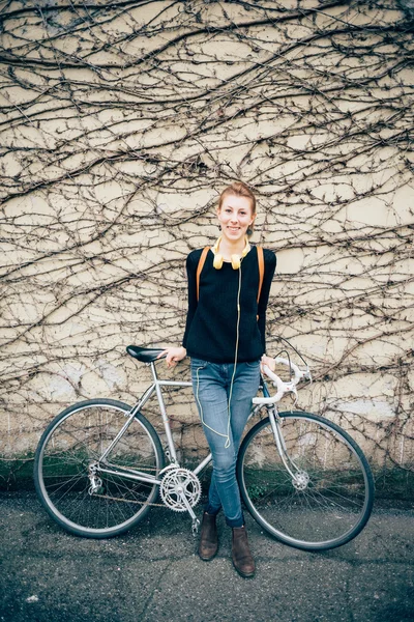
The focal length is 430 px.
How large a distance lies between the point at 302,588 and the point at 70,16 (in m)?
3.82

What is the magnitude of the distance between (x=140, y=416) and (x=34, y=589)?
1.08m

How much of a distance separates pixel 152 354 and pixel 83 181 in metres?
1.33

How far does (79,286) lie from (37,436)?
1213mm

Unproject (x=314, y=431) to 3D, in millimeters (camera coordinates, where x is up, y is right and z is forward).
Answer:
(-882, 784, 3119)

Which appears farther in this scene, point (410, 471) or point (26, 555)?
point (410, 471)

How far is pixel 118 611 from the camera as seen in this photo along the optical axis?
225cm

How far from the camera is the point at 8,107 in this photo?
9.71ft

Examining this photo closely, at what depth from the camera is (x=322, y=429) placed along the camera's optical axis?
10.1ft

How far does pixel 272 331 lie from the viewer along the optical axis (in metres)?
3.08

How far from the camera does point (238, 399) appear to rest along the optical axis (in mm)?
2443

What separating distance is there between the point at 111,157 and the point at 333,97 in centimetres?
155

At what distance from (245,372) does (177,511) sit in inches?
45.2

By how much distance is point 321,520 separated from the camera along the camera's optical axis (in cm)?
291

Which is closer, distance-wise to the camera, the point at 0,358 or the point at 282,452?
the point at 282,452

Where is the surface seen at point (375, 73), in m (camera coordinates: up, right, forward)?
(1.57, 1.11, 2.82)

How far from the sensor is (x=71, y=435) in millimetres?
3213

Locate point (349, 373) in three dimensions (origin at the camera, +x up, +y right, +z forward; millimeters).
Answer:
(-456, 1037, 3107)

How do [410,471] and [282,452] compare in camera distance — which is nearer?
[282,452]

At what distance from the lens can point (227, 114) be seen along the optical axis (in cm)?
288

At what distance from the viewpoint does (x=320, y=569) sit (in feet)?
8.29
